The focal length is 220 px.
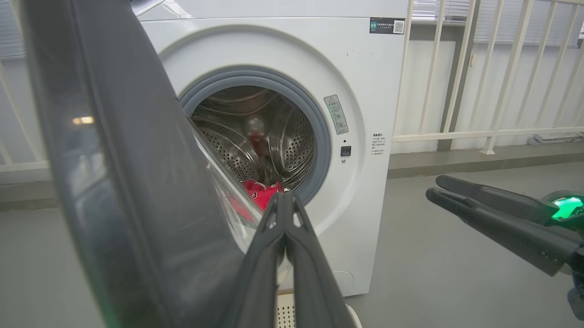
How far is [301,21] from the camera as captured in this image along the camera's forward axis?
359 mm

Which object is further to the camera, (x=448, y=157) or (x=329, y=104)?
(x=448, y=157)

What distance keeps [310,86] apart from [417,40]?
1378 mm

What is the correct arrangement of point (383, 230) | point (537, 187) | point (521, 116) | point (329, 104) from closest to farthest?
point (329, 104), point (383, 230), point (537, 187), point (521, 116)

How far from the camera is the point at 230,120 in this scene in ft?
2.52

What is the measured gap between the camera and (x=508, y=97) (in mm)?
1484

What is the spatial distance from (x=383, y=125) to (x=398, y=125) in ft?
4.07

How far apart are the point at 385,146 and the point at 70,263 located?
3.926ft

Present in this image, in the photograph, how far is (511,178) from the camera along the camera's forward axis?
4.527 feet

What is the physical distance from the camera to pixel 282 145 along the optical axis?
2.689ft

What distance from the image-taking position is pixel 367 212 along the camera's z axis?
527mm

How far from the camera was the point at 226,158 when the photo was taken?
828 millimetres

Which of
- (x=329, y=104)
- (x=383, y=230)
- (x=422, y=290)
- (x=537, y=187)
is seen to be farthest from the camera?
(x=537, y=187)

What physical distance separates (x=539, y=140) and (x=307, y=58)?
2376 mm

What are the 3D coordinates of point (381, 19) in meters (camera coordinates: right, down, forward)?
(0.152, -0.271, 0.373)

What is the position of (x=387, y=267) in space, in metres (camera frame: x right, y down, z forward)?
(0.328, 0.316, 0.768)

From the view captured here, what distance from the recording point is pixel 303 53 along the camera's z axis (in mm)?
390

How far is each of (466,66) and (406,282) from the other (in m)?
1.56

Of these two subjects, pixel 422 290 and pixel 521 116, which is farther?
pixel 521 116

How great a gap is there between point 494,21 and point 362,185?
1683 mm

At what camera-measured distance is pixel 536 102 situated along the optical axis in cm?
156.0

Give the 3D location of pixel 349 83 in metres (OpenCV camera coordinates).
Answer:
(0.104, -0.171, 0.406)
